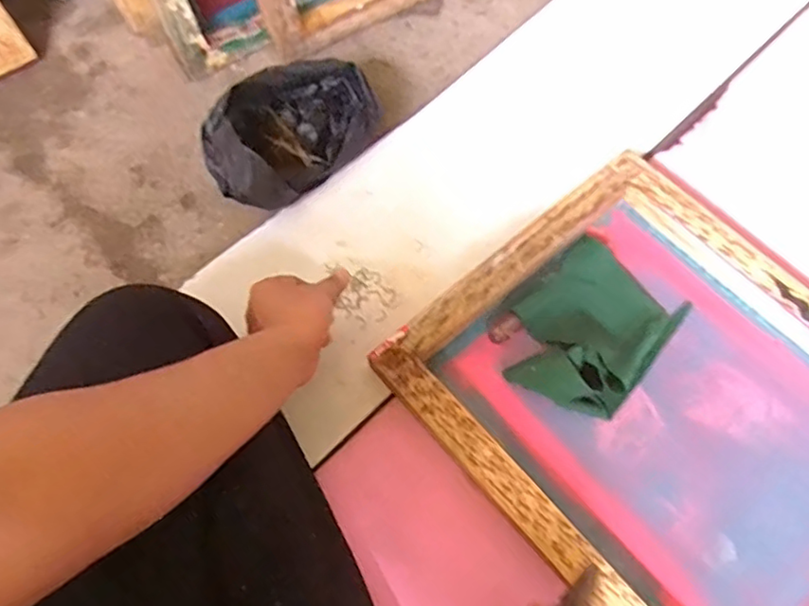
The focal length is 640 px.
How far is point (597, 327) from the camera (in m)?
0.629
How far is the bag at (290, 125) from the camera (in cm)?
72.8
